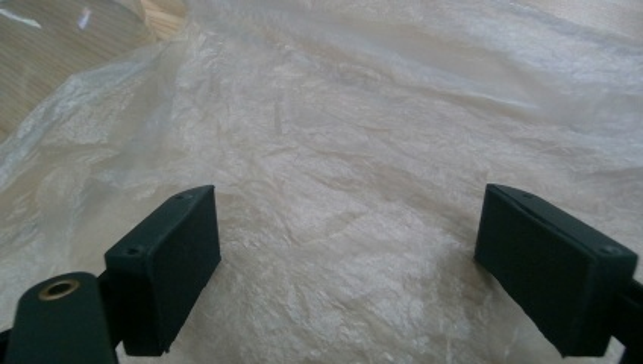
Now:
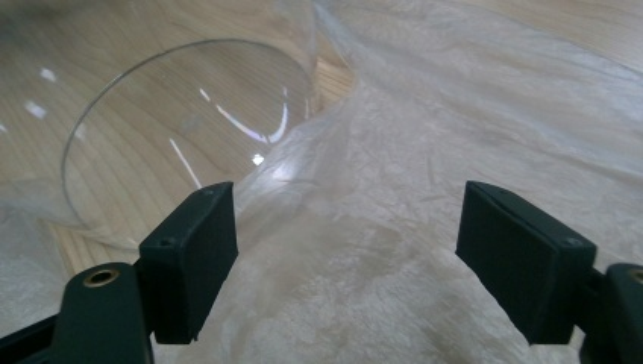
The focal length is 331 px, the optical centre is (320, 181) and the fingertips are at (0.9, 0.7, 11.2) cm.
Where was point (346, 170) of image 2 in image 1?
[172, 131]
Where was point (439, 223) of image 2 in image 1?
[289, 180]
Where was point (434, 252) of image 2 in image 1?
[287, 215]
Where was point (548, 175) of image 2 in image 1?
[403, 110]
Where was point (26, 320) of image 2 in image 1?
out of view
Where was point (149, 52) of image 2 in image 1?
out of view
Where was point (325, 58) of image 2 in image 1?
[154, 2]
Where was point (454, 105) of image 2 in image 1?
[306, 45]
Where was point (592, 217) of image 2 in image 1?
[448, 150]
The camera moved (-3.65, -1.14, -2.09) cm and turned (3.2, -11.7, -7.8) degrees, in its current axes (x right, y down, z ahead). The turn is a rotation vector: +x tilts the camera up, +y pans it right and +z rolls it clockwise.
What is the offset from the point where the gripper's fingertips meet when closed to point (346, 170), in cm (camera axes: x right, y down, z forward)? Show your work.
In image 1: (172, 131)
Lens distortion: small
With the camera's turn undone = (172, 131) rotated by (-3.2, 11.7, 7.8) degrees = (254, 139)
Parallax in x = 254 - 346 = -92 px
Pixels from centre = 254 - 320 = -66 px
Depth = (focal length × move right - pixels from centre × move ahead) / parallax = (331 × (-3.65) - (-66) × (-2.09)) / (-92) = (-1208.15 - 137.94) / (-92) = -1346.09 / (-92) = 14.6 cm
Right of the camera = (x - centre x) × depth / focal length = (346 - 320) × 14.6 / 331 = 1.1 cm
Down from the camera = (y - centre y) × depth / focal length = (170 - 181) × 14.6 / 331 = -0.5 cm
From the fingertips = (right, down, depth) - fingertips = (1.1, -0.5, 14.6) - (0.9, 0.7, 11.2) = (0.2, -1.2, 3.4) cm
Between the fingers? no
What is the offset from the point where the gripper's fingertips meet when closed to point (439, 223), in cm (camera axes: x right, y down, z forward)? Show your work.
In image 1: (289, 180)
Lens distortion: small
With the camera's turn undone = (289, 180) rotated by (-3.2, 11.7, 7.8) degrees = (356, 199)
Parallax in x = 356 - 439 = -83 px
Pixels from centre = 356 - 320 = 36 px
Depth = (focal length × move right - pixels from centre × move ahead) / parallax = (331 × (-3.65) - 36 × (-2.09)) / (-83) = (-1208.15 - (-75.24)) / (-83) = -1132.91 / (-83) = 13.6 cm
Right of the camera = (x - centre x) × depth / focal length = (439 - 320) × 13.6 / 331 = 4.9 cm
Down from the camera = (y - centre y) × depth / focal length = (223 - 181) × 13.6 / 331 = 1.7 cm
From the fingertips = (right, down, depth) - fingertips = (4.9, 1.7, 13.6) - (0.9, 0.7, 11.2) = (4.0, 1.0, 2.4) cm
Between the fingers? no
